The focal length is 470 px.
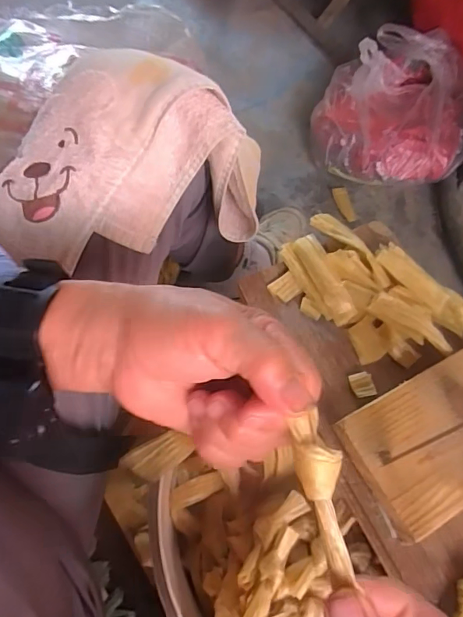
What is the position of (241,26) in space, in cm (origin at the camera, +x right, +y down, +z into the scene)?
(2.5, -72.8, 117.9)

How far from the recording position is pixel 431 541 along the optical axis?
33.3cm

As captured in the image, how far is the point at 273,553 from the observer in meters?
0.349

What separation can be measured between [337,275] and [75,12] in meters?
0.910

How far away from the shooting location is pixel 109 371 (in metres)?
0.235

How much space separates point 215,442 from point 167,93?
0.735 ft

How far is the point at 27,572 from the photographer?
261 millimetres

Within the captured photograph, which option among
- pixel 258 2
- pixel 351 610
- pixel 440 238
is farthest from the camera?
pixel 258 2

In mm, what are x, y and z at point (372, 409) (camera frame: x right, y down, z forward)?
(106, 75, 351)

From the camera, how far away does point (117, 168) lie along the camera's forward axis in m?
0.319

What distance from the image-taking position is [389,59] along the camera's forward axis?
3.011 ft

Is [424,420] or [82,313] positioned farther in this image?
[424,420]

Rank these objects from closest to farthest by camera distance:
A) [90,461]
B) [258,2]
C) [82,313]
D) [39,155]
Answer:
[82,313] → [39,155] → [90,461] → [258,2]

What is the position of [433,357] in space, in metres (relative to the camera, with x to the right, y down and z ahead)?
(0.166, 0.040, 0.382)

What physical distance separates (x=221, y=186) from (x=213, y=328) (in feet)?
0.673

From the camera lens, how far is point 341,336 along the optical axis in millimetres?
395

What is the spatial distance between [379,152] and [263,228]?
0.291 m

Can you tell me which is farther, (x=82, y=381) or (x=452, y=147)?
(x=452, y=147)

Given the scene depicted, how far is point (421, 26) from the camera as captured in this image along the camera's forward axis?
0.881 m

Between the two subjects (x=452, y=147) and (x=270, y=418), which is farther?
(x=452, y=147)

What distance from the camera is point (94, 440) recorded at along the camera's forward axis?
0.362 m

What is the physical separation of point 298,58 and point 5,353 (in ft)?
3.440

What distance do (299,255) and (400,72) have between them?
72.5 centimetres
